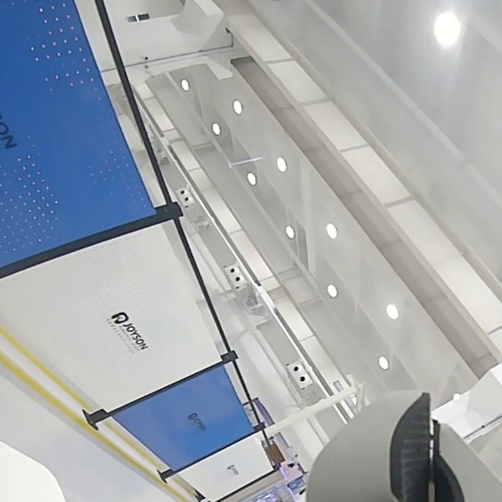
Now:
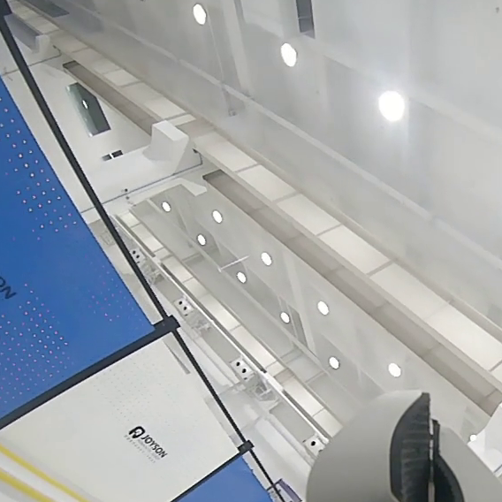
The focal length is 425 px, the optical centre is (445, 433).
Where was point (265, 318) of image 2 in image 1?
[268, 228]
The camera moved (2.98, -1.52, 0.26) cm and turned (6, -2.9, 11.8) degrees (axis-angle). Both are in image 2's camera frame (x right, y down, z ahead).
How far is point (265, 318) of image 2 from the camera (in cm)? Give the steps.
In image 1: (268, 228)
Lens distortion: small
With the camera's turn undone = (268, 228) rotated by (-6, 2.9, -11.8) degrees = (268, 319)
Parallax in x = 268 - 265 = 3 px, too small to triangulate
Depth ≈ 795.6 cm
